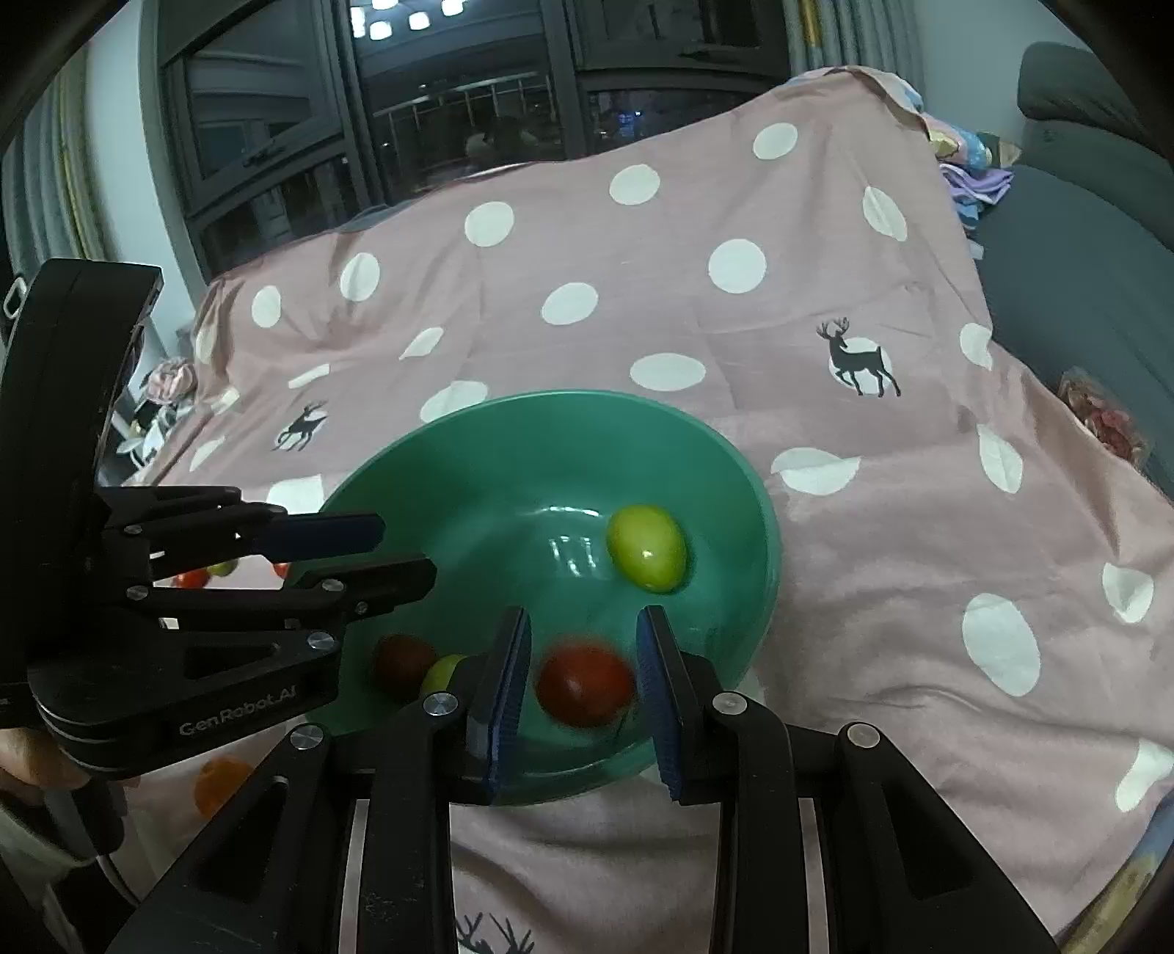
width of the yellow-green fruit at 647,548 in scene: 1.6 inches
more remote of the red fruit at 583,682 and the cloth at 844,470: The cloth
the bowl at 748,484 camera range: 6.7 inches
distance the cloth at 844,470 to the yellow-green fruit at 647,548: 6.1 inches
